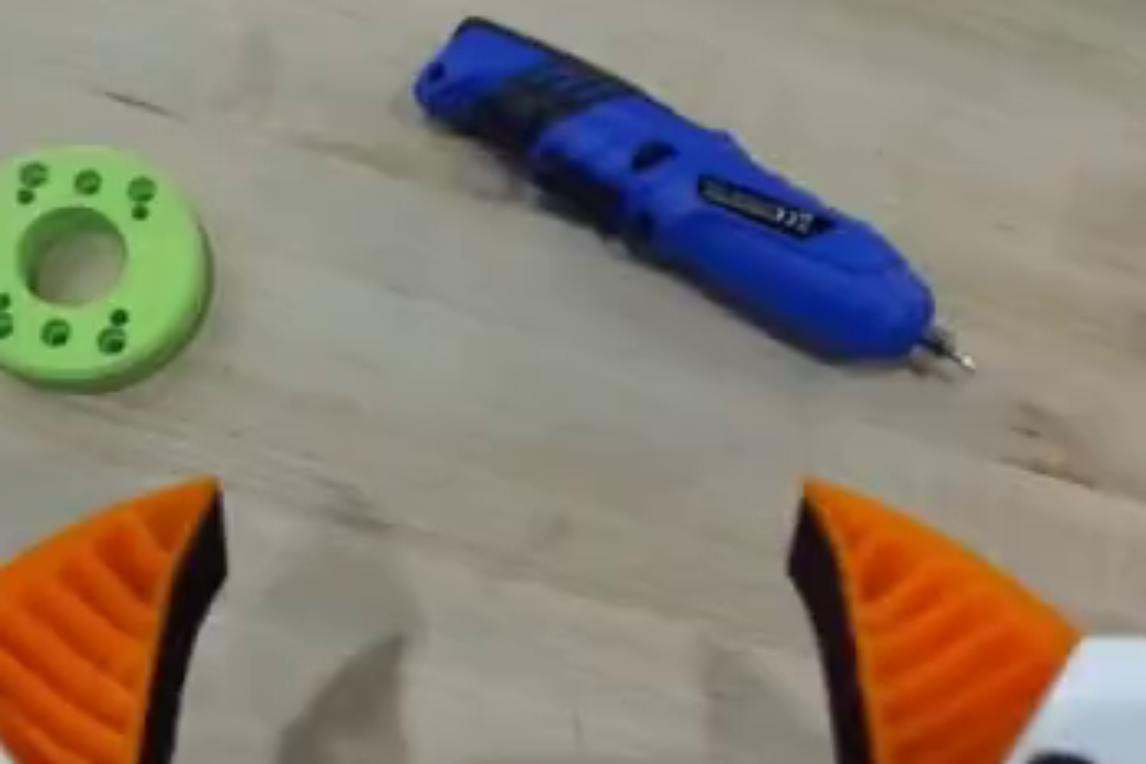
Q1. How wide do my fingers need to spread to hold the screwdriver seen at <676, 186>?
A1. approx. 5.4 centimetres

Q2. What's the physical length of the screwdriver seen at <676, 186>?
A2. approx. 23.3 centimetres

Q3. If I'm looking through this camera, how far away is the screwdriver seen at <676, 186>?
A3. approx. 43.5 centimetres

